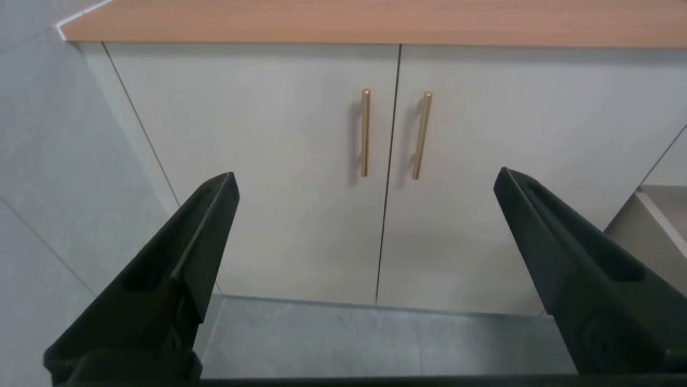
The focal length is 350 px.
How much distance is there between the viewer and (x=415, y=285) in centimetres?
79.8

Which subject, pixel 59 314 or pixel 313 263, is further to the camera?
pixel 313 263

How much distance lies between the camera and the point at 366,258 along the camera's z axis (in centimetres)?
74.0

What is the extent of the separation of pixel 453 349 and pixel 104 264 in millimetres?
802

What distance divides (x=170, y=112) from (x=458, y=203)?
1.606 feet

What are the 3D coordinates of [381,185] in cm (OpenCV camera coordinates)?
(6.7, -2.3, 58.6)

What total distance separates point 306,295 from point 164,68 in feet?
1.949

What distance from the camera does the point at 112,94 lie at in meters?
0.510

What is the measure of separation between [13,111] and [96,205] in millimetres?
166

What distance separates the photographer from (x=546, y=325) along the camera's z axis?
922mm

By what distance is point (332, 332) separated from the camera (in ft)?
3.016

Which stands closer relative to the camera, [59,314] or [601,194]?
[59,314]

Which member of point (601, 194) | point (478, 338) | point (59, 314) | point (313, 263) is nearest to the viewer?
point (59, 314)

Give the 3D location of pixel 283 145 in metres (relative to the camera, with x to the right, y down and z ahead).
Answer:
(-0.091, -0.084, 0.545)

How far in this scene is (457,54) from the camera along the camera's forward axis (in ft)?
1.380

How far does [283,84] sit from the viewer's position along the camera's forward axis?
0.471 m

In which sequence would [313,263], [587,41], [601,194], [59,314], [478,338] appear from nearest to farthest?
[587,41]
[59,314]
[601,194]
[313,263]
[478,338]

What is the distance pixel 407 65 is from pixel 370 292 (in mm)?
563

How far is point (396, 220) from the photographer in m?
0.647

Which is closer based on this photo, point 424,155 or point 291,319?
point 424,155

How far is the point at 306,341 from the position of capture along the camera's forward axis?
2.970ft

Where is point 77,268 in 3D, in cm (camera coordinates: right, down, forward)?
(-38.0, 9.9, 49.2)

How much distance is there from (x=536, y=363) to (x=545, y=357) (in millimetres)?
34
